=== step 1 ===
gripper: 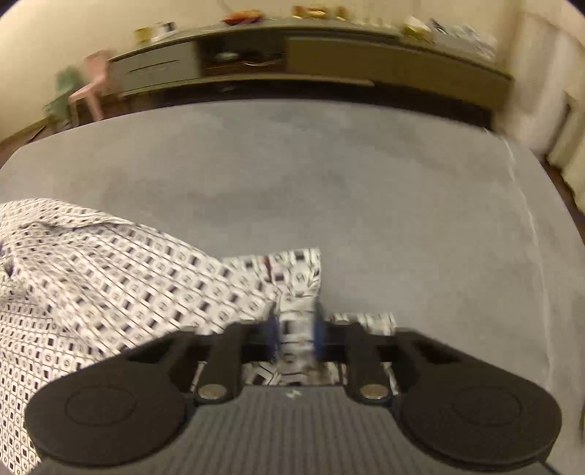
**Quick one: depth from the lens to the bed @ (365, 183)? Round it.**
roughly 0.21 m

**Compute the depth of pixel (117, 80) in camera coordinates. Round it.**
roughly 1.23 m

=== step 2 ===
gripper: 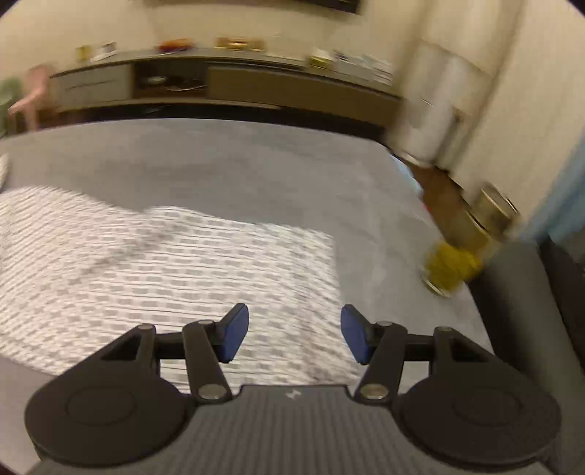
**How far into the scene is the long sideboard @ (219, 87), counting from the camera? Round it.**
roughly 1.30 m

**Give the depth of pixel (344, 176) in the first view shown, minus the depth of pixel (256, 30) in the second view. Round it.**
-1.11 m

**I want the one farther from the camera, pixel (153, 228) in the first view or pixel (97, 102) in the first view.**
pixel (97, 102) in the first view

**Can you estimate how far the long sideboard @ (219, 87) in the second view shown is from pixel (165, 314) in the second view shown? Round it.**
roughly 1.46 m

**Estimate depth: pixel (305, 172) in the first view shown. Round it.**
roughly 0.22 m

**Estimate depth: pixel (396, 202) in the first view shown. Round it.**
roughly 0.20 m

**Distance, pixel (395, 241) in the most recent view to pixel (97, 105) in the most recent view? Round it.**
roughly 1.86 m

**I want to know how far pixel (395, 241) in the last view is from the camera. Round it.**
roughly 0.42 m

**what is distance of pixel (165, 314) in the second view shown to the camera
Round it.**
roughly 0.26 m

